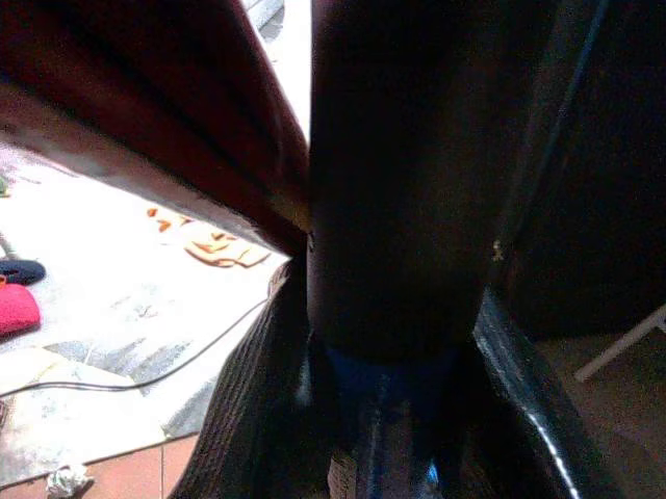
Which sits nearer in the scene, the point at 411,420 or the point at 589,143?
the point at 411,420

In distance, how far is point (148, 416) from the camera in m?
0.89

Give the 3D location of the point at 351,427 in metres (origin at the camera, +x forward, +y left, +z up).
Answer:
(0.065, -0.003, -0.028)

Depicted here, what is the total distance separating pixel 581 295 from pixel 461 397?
36.53 inches

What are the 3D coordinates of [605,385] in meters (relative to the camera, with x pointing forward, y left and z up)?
(0.884, -0.576, -0.296)

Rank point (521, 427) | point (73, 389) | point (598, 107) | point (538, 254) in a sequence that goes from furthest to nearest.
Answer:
point (73, 389) → point (538, 254) → point (598, 107) → point (521, 427)

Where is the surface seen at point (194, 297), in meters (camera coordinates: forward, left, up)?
(1.106, 0.357, -0.140)

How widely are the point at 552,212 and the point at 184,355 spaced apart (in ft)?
2.69

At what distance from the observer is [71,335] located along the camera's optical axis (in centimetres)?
104.1

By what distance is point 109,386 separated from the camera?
36.96 inches

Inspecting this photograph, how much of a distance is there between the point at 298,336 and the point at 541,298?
893 millimetres

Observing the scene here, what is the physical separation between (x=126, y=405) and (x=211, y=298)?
0.31 m

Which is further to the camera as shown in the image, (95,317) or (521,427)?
(95,317)

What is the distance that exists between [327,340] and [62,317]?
1.24 metres

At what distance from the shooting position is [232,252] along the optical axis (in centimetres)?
119.1

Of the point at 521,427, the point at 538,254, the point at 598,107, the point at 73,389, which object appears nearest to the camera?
the point at 521,427

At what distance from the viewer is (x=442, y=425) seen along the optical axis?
0.07 metres

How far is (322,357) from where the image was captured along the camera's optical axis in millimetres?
62

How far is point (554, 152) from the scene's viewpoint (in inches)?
23.92

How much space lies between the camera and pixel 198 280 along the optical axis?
1.15 meters

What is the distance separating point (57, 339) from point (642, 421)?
1.30 m

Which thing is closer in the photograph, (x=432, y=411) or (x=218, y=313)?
(x=432, y=411)

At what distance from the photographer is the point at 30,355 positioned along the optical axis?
1.01 meters
